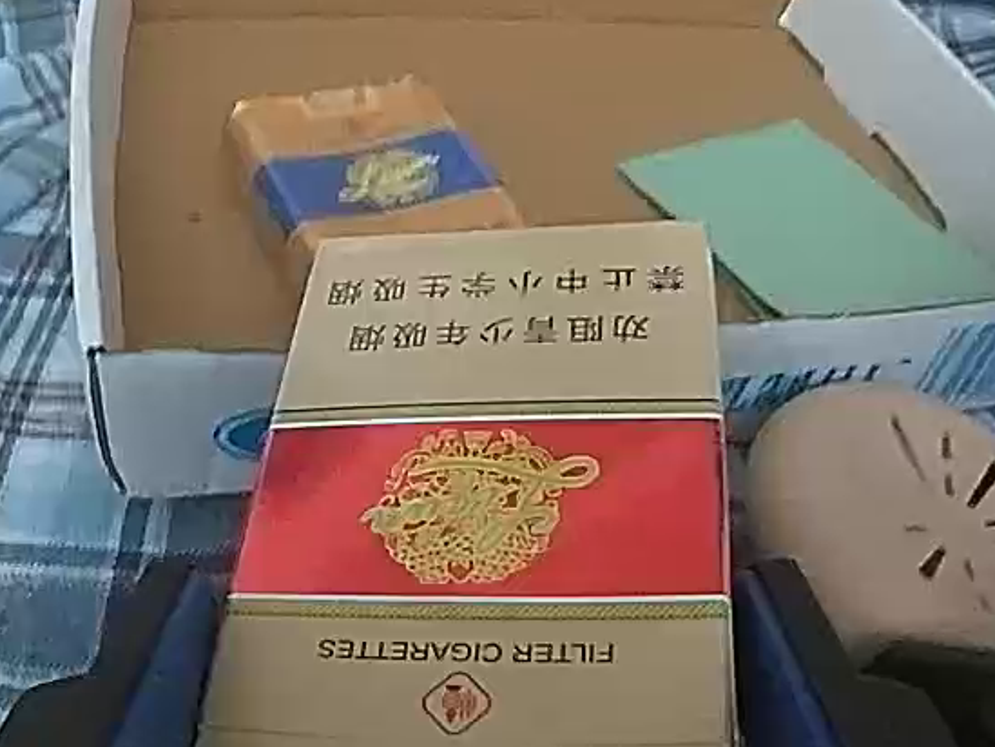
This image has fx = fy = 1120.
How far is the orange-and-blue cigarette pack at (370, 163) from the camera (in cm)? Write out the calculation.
Real size ≈ 5.4 cm
Edges: (252, 189), (472, 142)
Size in the image = sqrt((472 - 252)^2 + (189 - 142)^2) = 225 px
Distance = focal length * real size / size in the image = 1120 * 5.4 / 225 = 26.9 cm
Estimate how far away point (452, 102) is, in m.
0.319
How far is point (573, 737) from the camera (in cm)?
10.2
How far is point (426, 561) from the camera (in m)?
0.118
